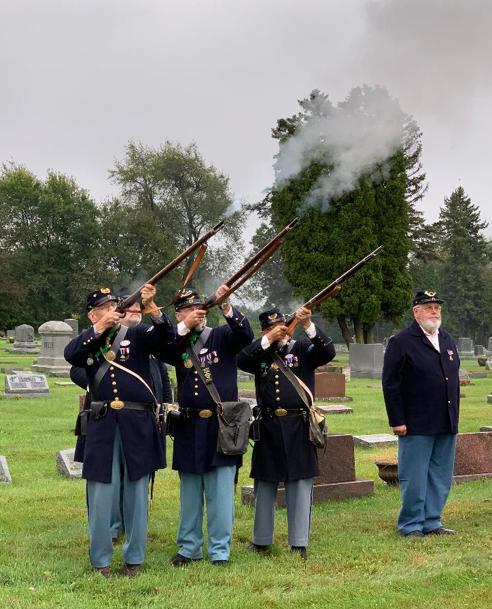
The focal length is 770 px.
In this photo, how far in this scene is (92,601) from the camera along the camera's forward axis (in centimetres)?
502

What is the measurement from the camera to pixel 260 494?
6398mm

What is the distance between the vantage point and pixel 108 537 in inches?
224

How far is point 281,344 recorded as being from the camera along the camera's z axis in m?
6.58

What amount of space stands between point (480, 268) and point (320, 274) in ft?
133

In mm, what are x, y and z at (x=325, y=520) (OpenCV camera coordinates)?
(764, 2088, 7402)

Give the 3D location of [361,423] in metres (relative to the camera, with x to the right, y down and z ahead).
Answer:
(2.26, 2.31, 14.96)

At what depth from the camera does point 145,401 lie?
5992 millimetres

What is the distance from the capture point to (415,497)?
683cm

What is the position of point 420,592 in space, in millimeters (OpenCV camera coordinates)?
(1190, 1958, 5219)

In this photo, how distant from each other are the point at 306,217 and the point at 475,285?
4075 centimetres

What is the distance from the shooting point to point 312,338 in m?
6.46

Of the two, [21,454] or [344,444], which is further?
[21,454]

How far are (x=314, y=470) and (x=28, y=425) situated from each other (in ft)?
29.7

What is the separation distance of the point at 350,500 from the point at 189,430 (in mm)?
2925

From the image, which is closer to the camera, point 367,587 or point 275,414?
point 367,587

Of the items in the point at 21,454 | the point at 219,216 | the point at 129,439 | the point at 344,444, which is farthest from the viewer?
the point at 219,216

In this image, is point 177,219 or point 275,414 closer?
point 275,414

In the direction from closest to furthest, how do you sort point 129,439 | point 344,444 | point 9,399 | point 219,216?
point 129,439 → point 344,444 → point 9,399 → point 219,216

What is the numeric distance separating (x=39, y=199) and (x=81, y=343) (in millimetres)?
53123

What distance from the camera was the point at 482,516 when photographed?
7.49m

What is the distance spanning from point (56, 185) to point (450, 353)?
177 feet

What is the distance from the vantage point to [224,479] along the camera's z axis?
19.9 feet
